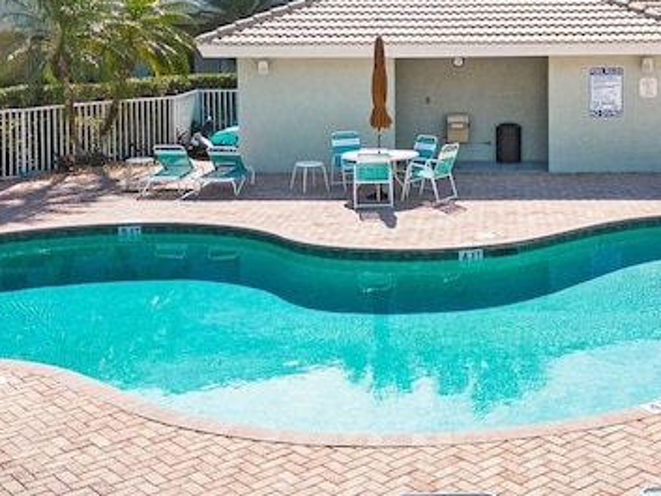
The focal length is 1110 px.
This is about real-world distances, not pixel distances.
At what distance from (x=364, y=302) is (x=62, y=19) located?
37.3 ft

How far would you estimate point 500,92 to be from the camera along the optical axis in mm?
23895

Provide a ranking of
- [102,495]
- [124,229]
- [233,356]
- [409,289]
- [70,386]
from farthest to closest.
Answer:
[124,229] → [409,289] → [233,356] → [70,386] → [102,495]

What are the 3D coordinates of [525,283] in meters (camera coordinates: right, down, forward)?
(2.56, 0.47, 14.44)

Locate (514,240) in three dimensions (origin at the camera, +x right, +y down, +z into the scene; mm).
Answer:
(2561, -106, 15322)

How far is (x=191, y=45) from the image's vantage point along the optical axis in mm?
25895

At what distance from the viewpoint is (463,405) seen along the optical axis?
33.7 feet

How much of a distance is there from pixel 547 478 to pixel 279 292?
7468 mm

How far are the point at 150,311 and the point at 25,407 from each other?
16.0ft

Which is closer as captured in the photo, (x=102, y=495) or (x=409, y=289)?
(x=102, y=495)

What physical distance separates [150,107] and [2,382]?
53.4 ft

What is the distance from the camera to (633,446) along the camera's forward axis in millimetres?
7781

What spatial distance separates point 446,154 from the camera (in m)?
19.3

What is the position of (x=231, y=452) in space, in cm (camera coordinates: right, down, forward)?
(-70, 146, 798)

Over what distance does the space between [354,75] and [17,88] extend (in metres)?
6.62

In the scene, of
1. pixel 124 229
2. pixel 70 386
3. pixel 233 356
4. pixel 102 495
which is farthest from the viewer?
pixel 124 229

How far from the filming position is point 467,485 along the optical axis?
23.8 feet

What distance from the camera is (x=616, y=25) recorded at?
21.8 meters

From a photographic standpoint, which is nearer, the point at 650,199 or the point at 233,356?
the point at 233,356

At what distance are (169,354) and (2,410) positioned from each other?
10.6ft

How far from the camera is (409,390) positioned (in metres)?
10.8

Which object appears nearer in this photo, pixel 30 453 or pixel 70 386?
pixel 30 453

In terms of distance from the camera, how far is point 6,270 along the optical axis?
15944mm
